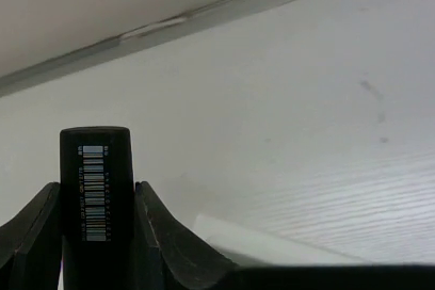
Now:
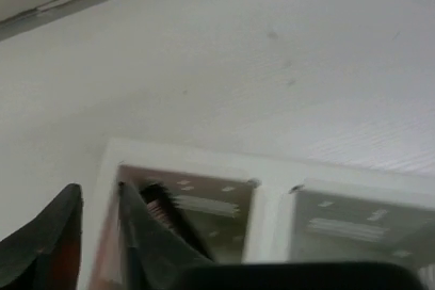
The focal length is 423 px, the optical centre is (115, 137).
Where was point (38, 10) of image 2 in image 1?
[122, 37]
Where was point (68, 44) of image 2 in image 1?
[151, 77]
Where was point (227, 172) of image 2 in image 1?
hidden
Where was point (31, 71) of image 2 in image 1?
[114, 103]
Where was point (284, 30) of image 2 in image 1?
[379, 80]
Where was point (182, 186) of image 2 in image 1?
hidden
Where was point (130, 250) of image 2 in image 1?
on the gripper
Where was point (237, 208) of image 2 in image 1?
out of view
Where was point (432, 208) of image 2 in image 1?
out of view
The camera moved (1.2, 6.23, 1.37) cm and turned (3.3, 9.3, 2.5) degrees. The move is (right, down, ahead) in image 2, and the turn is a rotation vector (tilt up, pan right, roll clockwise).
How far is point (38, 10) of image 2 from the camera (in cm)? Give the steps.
Match in image 1: (122, 37)
Lens distortion: small
With the camera's turn undone = (122, 37) rotated by (-3.3, -9.3, -2.5) degrees = (49, 63)
Parallax in y = 63 - 10 = 53 px
Pixels from centre = 63 - 137 = -74 px
Depth = (focal length * move down - pixels from centre * move ahead) / parallax = (423 * 6.23 - (-74) * 1.37) / 53 = (2635.29 - (-101.38)) / 53 = 2736.67 / 53 = 51.6 cm
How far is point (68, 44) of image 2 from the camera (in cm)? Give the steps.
Match in image 1: (151, 77)
Lens distortion: small
With the camera's turn undone = (151, 77) rotated by (-3.3, -9.3, -2.5) degrees = (80, 102)
Parallax in y = 102 - 44 = 58 px
Pixels from centre = 102 - 137 = -35 px
Depth = (focal length * move down - pixels from centre * move ahead) / parallax = (423 * 6.23 - (-35) * 1.37) / 58 = (2635.29 - (-47.95)) / 58 = 2683.24 / 58 = 46.3 cm
